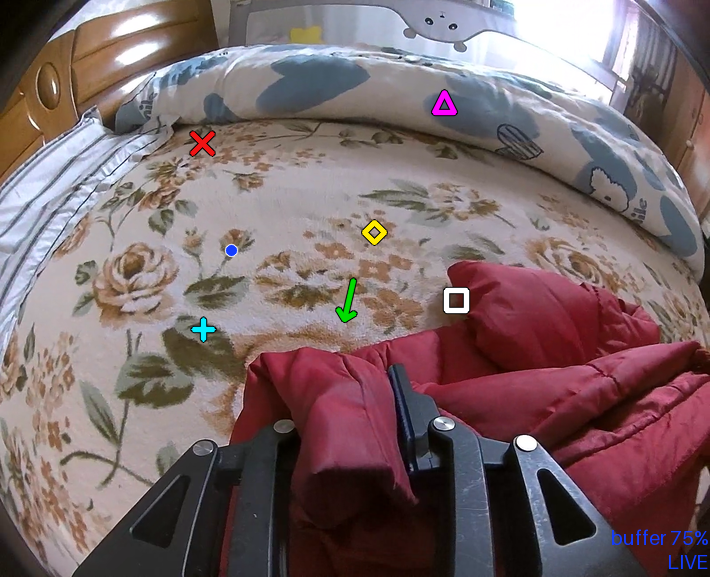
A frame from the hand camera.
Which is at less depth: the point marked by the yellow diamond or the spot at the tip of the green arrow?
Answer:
spot at the tip of the green arrow
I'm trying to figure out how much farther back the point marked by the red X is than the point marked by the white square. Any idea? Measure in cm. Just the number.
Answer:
16.0
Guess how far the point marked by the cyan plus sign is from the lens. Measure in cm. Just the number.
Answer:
19.1
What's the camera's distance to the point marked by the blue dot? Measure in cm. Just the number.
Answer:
23.8
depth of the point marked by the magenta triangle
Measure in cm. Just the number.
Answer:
40.1
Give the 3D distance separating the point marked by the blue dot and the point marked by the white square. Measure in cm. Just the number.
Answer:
20.6
